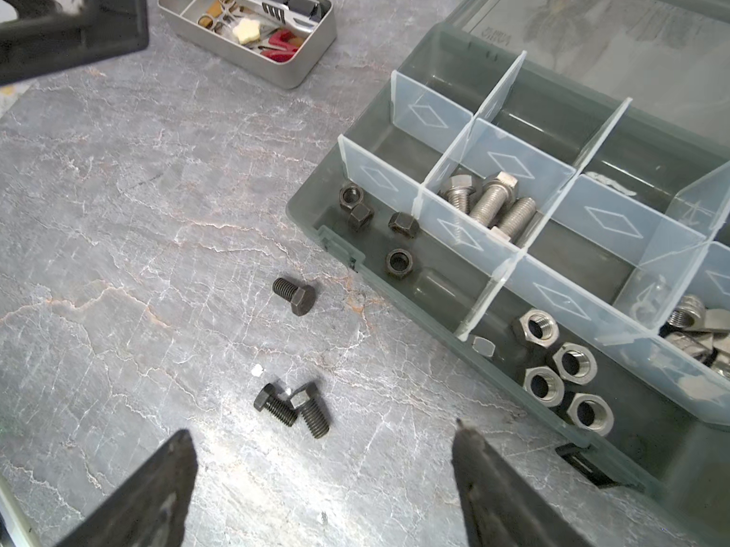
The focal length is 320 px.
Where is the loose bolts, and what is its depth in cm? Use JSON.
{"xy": [296, 295], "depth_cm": 25.0}
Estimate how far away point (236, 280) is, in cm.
28.7
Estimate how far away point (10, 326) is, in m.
0.319
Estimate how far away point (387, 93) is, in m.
0.261
